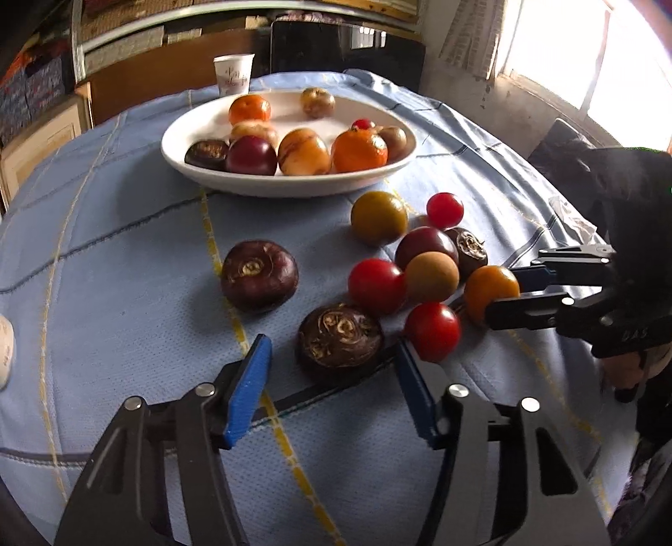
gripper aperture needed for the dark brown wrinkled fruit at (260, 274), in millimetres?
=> Looks like 41 mm.
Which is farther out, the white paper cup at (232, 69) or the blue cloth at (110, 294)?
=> The white paper cup, I'd say.
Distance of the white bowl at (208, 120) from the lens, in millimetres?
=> Depth: 239 mm.
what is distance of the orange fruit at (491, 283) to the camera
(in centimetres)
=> Its depth is about 12.8 cm.
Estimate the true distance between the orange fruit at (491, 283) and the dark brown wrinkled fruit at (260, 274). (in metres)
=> Estimated: 0.127 m.
